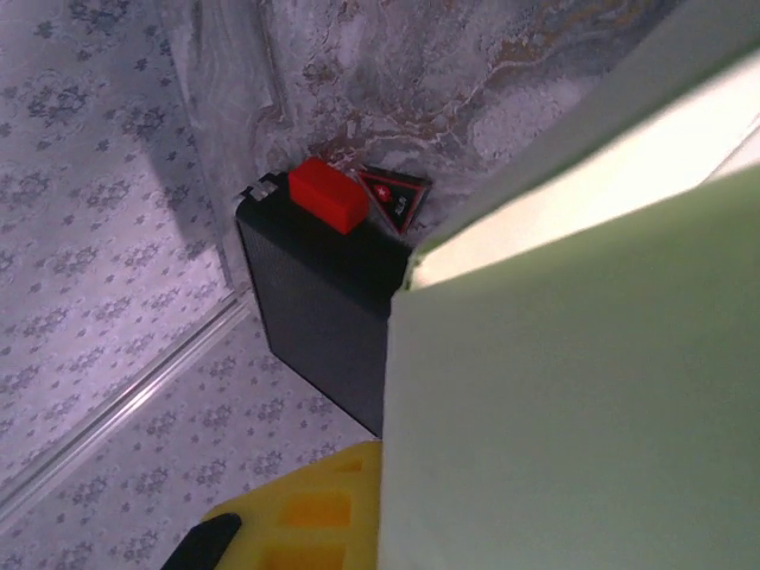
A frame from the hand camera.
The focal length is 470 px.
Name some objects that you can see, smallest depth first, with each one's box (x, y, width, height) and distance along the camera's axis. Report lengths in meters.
- black red triangle: [359, 166, 72, 68]; 0.334 m
- red block: [289, 158, 81, 76]; 0.361 m
- black box: [236, 175, 175, 261]; 0.384 m

